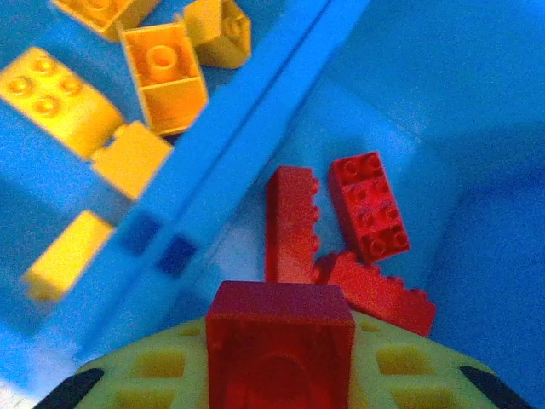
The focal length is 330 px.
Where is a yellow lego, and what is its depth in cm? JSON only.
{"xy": [38, 85], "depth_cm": 17.0}
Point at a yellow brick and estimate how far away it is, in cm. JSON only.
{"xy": [129, 162], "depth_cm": 15.8}
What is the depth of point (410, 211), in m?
0.224
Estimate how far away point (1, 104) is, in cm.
18.2
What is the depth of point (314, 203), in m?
0.209
